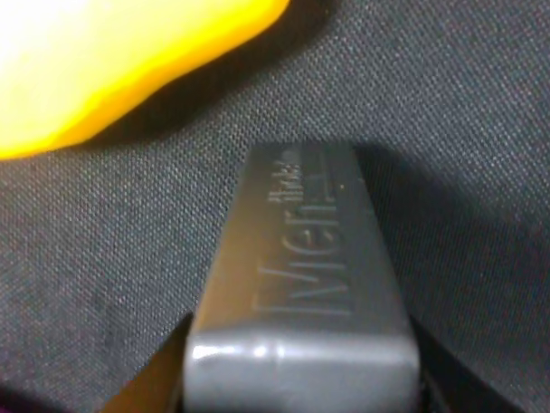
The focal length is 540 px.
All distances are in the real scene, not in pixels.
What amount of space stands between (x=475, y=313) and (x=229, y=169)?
0.113 metres

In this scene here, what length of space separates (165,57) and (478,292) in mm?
149

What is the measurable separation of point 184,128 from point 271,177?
0.191ft

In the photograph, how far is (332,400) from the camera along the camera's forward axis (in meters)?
0.083

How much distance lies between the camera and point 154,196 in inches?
7.92

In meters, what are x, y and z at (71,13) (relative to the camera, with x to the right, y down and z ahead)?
(-0.048, -0.046, 0.131)

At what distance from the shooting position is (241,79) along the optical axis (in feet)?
0.614

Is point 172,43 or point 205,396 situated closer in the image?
point 205,396

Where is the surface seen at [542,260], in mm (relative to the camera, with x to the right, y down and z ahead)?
(102, 21, 210)

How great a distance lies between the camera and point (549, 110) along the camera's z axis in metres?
0.191

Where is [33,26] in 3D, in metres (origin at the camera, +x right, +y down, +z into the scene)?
(-0.057, -0.043, 0.131)

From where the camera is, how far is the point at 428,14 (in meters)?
0.181

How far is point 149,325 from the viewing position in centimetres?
21.9

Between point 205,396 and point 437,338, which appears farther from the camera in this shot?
point 437,338

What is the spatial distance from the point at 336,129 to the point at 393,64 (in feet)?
0.094

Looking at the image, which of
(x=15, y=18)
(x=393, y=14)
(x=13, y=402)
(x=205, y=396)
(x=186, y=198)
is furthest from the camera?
(x=13, y=402)

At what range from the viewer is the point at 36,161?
0.643 ft

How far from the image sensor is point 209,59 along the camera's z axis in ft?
0.497

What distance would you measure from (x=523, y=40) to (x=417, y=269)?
89 millimetres

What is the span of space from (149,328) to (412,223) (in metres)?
0.111

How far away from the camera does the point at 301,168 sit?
0.516 feet

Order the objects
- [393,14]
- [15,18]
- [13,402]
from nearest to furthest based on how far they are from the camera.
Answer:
[15,18] < [393,14] < [13,402]

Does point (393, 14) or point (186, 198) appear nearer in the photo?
point (393, 14)
